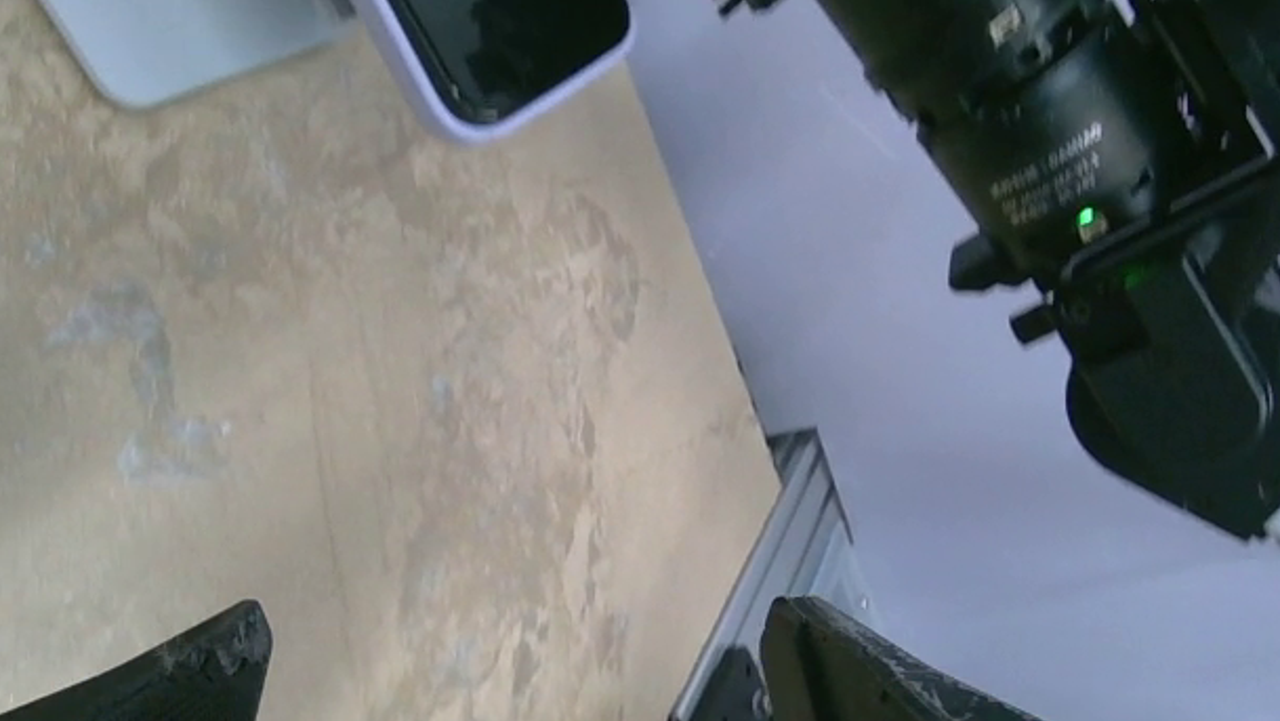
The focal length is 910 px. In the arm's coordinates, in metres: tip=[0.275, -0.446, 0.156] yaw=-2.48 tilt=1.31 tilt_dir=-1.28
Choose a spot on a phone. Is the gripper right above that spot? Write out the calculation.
Phone: at (503, 28)
Spot straight below the gripper: (98, 660)
Offset right in the picture ≈ 0.017 m
Offset up in the picture ≈ 0.148 m
Picture right, in the arm's axes = (cos(yaw), sin(yaw)) = (cos(-2.48), sin(-2.48)) = (-0.789, -0.614)
Picture up, in the arm's axes = (-sin(yaw), cos(yaw)) = (0.614, -0.789)
Move = offset right × picture right + offset up × picture up = 0.017 × (-0.789, -0.614) + 0.148 × (0.614, -0.789) = (0.077, -0.127) m
Target = tip + move = (0.275, -0.446) + (0.077, -0.127) = (0.352, -0.573) m
Distance to move = √(0.077² + (-0.127)²) = 0.149 m
Lined up (within 0.02 m)? 0.149 ≥ 0.02, so no
